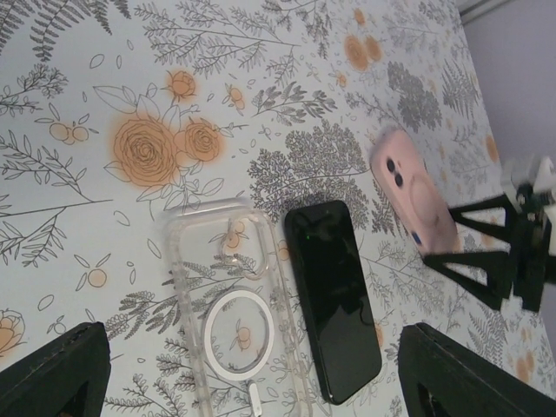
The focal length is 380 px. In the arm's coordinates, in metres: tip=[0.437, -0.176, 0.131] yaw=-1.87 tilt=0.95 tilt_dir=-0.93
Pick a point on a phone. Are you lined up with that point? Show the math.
Phone: pixel (319, 229)
Going straight down, the gripper lands at: (100, 330)
Gap right in the image ~ 0.155 m
Gap up in the image ~ 0.070 m
Image right, in the arm's axes = (cos(yaw), sin(yaw)) = (cos(-1.87), sin(-1.87)) = (-0.295, -0.956)
Image up, in the arm's axes = (-sin(yaw), cos(yaw)) = (0.956, -0.295)
Move = gap right * image right + gap up * image up = 0.155 * (-0.295, -0.956) + 0.070 * (0.956, -0.295) = (0.021, -0.169) m
New position = tip + move = (0.437, -0.176) + (0.021, -0.169) = (0.458, -0.345) m
Distance to move = sqrt(0.021**2 + (-0.169)**2) = 0.170 m
Lined up (within 0.02 m)? 0.170 >= 0.02, so no
